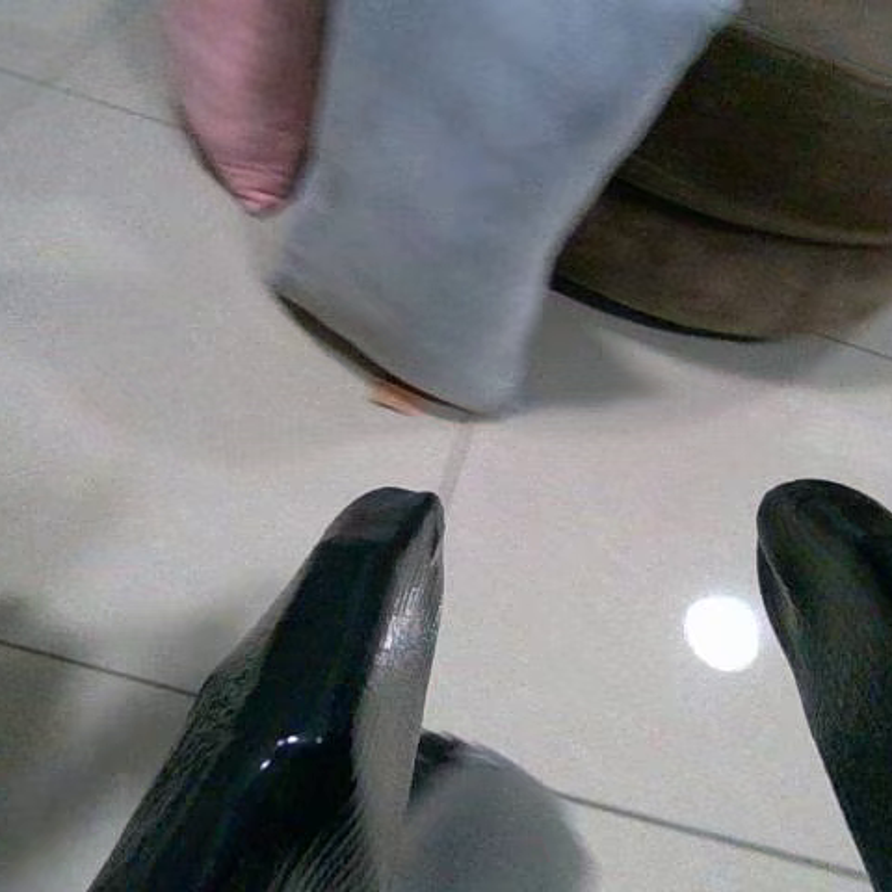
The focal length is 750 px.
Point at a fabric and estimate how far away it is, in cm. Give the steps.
Location: (478, 119)
Edges: (329, 58), (588, 203)
Apparent size = sqrt((588 - 329)^2 + (203 - 58)^2) = 297 px
Actual size ≈ 20.7 cm
Distance = focal length * actual size / apparent size = 750 * 20.7 / 297 = 52.3 cm
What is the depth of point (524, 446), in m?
0.725
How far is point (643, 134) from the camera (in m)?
0.591
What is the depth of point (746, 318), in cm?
77.4
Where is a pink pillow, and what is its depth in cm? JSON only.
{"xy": [242, 54], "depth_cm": 67.5}
